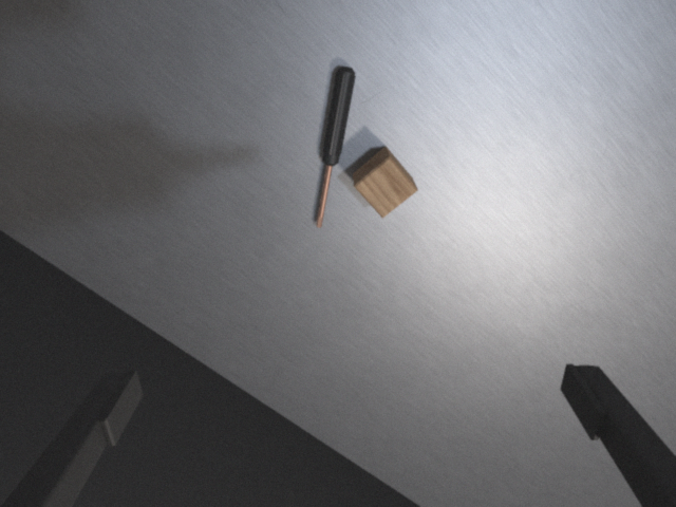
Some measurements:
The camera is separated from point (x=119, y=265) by 430 millimeters.
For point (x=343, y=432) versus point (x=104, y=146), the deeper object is point (x=343, y=432).
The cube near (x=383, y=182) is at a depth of 354 millimeters.
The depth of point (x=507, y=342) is 463 millimeters.
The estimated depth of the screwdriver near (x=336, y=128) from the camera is 357 millimeters.
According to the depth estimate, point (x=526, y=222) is 405 millimeters from the camera.
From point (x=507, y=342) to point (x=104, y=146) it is 413 millimeters.
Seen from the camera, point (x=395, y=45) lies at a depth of 344 millimeters.
